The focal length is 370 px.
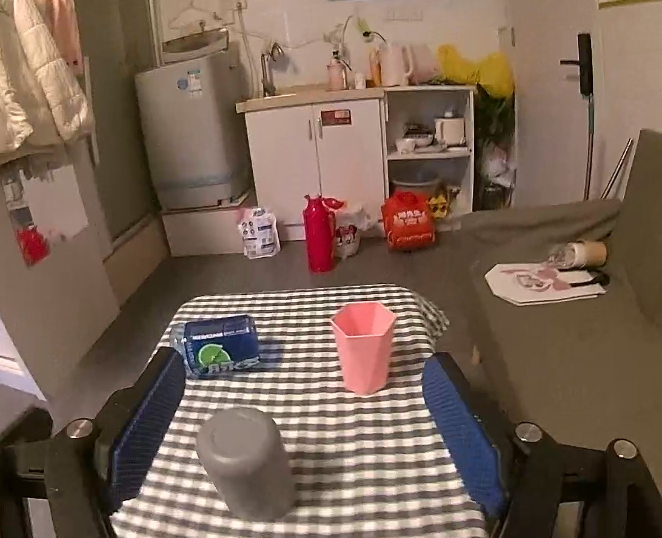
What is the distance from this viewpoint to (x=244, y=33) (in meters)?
1.884

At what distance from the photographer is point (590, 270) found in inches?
36.81

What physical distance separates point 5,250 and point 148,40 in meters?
1.654

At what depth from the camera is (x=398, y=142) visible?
6.325 feet

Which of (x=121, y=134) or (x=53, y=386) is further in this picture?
(x=121, y=134)

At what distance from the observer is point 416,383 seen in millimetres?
422

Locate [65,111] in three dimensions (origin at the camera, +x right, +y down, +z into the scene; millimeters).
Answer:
(-804, -476, 856)

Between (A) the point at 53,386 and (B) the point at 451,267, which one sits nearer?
(A) the point at 53,386

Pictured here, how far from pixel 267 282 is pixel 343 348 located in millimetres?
1356

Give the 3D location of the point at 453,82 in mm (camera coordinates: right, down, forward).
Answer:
(678, -994, 1763)

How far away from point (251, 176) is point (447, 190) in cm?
113.4

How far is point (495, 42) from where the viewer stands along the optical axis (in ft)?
5.917

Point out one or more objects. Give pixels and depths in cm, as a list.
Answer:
- red bottle (319, 235): 164.8 cm
- grey sofa (609, 332): 70.6 cm

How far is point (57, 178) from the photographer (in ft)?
3.701

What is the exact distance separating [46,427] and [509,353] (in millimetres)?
796

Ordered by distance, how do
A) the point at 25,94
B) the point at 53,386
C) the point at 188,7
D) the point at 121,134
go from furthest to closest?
1. the point at 188,7
2. the point at 121,134
3. the point at 53,386
4. the point at 25,94

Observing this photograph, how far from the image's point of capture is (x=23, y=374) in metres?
0.953

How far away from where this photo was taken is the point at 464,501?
27.7 cm
